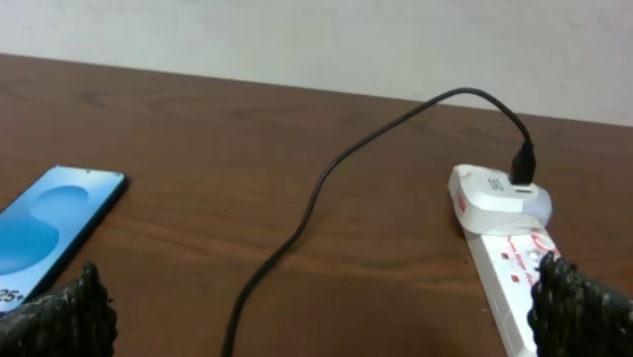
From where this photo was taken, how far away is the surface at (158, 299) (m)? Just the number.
0.292
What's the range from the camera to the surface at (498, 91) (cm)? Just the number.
59.5
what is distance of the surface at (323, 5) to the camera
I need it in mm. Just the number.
549
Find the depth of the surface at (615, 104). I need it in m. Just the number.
0.591
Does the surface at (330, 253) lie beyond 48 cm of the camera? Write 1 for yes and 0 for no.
0
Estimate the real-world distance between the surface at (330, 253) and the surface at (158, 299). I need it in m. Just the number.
0.130
